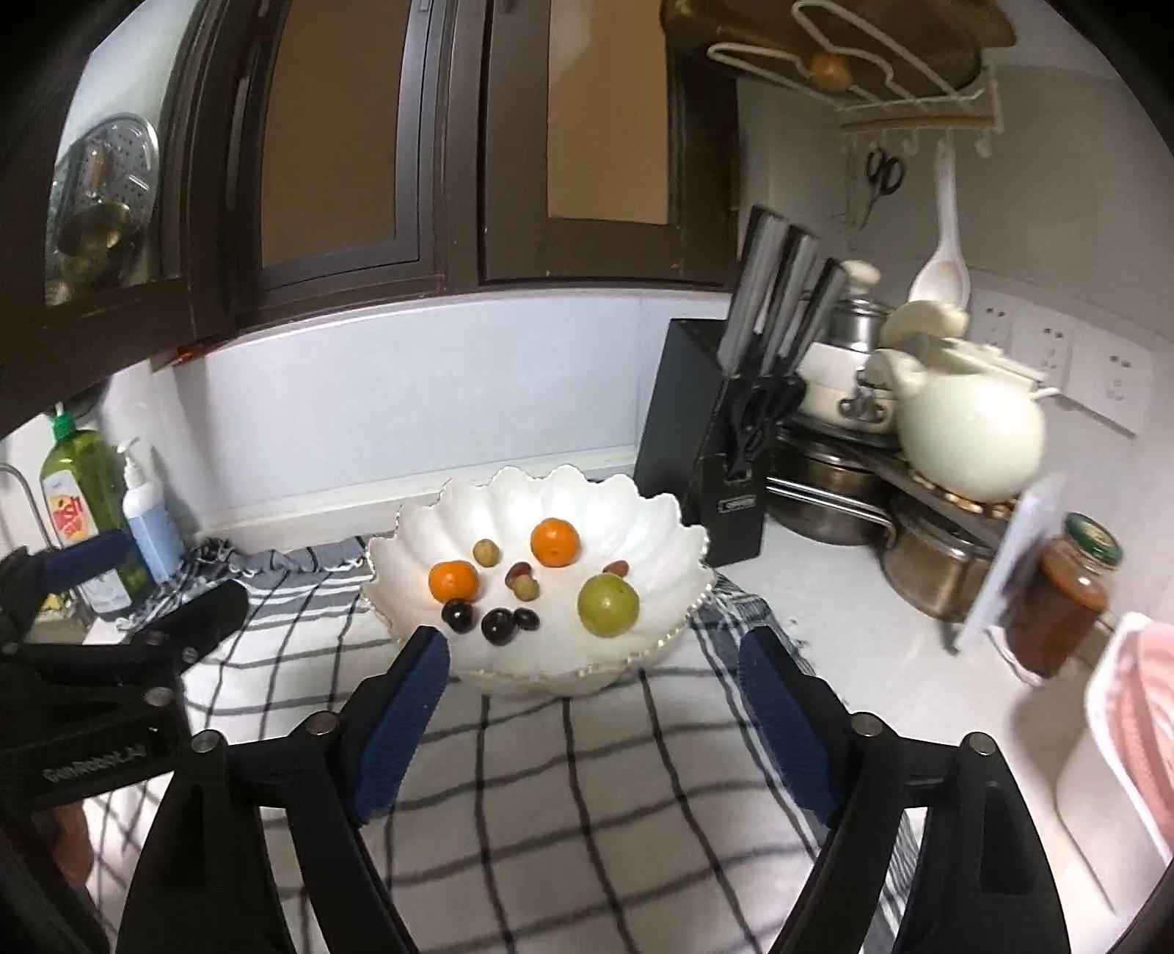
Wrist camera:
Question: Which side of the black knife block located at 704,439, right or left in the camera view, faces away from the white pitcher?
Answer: left

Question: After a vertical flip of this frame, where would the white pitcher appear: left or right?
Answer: right

